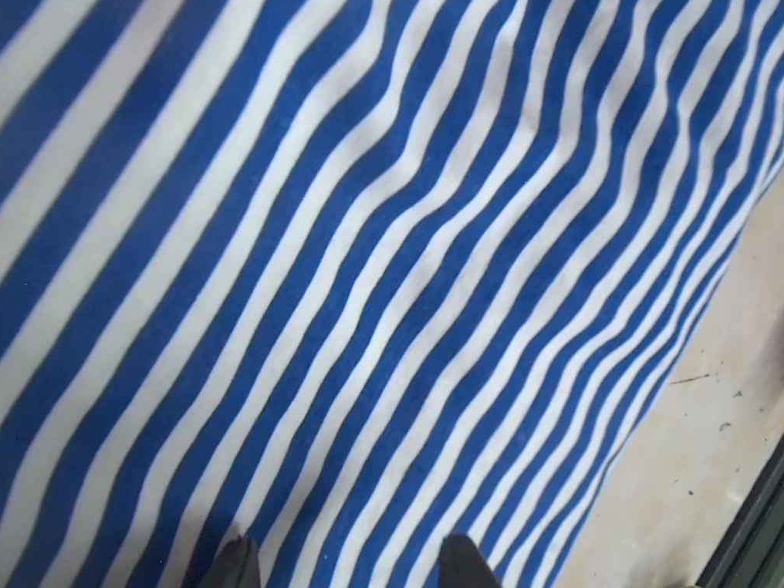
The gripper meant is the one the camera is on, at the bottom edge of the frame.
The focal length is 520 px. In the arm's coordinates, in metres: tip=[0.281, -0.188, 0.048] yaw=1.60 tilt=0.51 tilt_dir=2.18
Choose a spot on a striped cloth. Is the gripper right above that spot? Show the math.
Striped cloth: pixel (255, 225)
Going straight down, the gripper lands at: (289, 493)
Gap right in the picture ≈ -0.010 m
Gap up in the picture ≈ 0.059 m
Picture right, in the arm's axes = (cos(yaw), sin(yaw)) = (cos(1.60), sin(1.60)) = (-0.029, 1.000)
Picture up, in the arm's axes = (-sin(yaw), cos(yaw)) = (-1.000, -0.029)
Move = gap right × picture right + gap up × picture up = -0.010 × (-0.029, 1.000) + 0.059 × (-1.000, -0.029) = (-0.059, -0.012) m
New position = tip + move = (0.281, -0.188) + (-0.059, -0.012) = (0.222, -0.200) m
Distance to move = √((-0.059)² + (-0.012)²) = 0.060 m
Lined up (within 0.02 m)? 0.060 ≥ 0.02, so no
